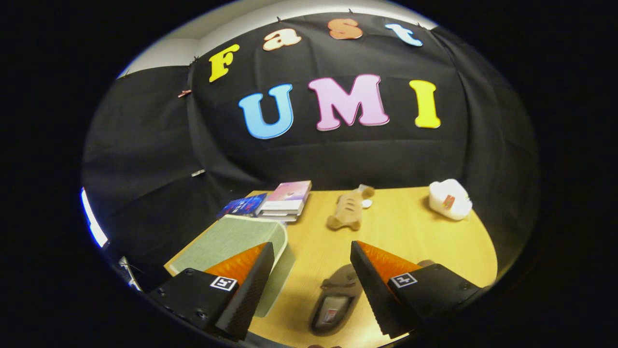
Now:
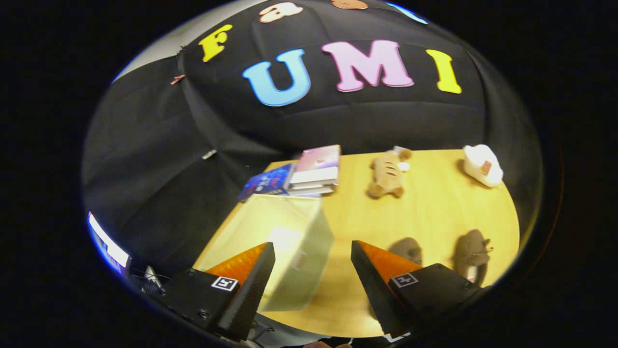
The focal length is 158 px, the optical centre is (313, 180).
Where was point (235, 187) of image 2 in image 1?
[216, 207]
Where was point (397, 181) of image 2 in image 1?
[354, 216]
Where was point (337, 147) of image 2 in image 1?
[308, 182]
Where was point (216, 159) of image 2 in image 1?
[203, 179]
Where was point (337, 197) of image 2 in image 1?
[299, 227]
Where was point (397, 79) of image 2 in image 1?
[373, 118]
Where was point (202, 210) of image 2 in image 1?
[183, 222]
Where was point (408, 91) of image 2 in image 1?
[383, 129]
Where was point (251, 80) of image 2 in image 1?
[244, 110]
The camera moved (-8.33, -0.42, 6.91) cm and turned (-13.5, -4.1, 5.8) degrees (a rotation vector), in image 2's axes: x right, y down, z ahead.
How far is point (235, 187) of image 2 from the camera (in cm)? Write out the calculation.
Match in image 1: (216, 207)
Lens distortion: too large to triangulate
Depth ≈ 111.6 cm
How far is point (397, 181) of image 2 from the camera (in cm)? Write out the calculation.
Match in image 1: (354, 216)
Lens distortion: too large to triangulate
Depth ≈ 44.9 cm
